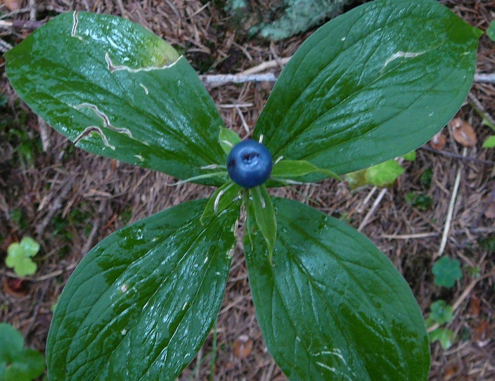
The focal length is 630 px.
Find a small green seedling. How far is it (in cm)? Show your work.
Pixel: (440, 319)
Endpoints: (438, 300), (443, 348)
Size in pixels = √((443 − 438)² + (348 − 300)²) = 48 px
Physical size ≈ 2.2 cm
Distance from the camera = focal length × physical size ÷ size in pixels = 630 × 2.2 ÷ 48 = 28.9 cm
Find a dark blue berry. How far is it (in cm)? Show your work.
Pixel: (249, 164)
Endpoints: (248, 140), (250, 187)
Size in pixels = √((250 − 248)² + (187 − 140)²) = 47 px
Physical size ≈ 1.4 cm
Distance from the camera = focal length × physical size ÷ size in pixels = 630 × 1.4 ÷ 47 = 18.8 cm
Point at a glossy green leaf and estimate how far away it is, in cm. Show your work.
Pixel: (119, 94)
Endpoints: (24, 40), (224, 155)
Size in pixels = √((224 − 24)² + (155 − 40)²) = 231 px
Physical size ≈ 7.8 cm
Distance from the camera = focal length × physical size ÷ size in pixels = 630 × 7.8 ÷ 231 = 21.3 cm
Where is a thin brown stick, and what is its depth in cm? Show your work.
Pixel: (450, 209)
Endpoints: (437, 256), (465, 147)
Size in pixels = √((465 − 437)² + (256 − 147)²) = 113 px
Physical size ≈ 5.1 cm
Distance from the camera = focal length × physical size ÷ size in pixels = 630 × 5.1 ÷ 113 = 28.4 cm
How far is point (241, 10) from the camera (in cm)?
26.4
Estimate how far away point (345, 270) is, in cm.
21.2
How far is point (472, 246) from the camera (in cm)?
28.4
